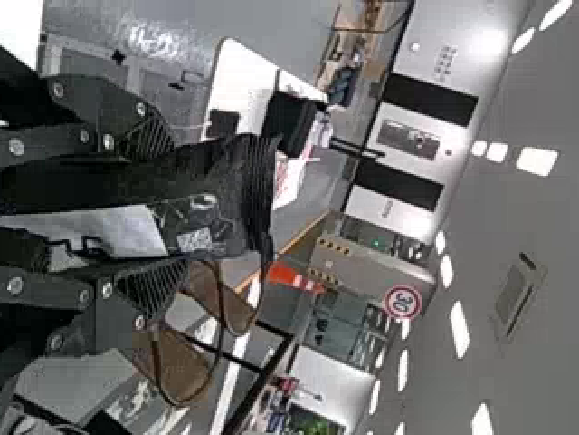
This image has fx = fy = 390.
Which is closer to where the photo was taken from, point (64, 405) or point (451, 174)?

point (64, 405)

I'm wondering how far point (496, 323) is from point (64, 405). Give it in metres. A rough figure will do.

about 3.8 metres

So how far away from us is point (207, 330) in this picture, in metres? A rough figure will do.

about 3.8 metres

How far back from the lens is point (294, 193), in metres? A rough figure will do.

about 2.1 metres

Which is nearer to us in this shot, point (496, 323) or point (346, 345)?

point (496, 323)

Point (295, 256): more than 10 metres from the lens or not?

no

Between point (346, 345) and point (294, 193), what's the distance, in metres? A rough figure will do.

about 9.9 metres

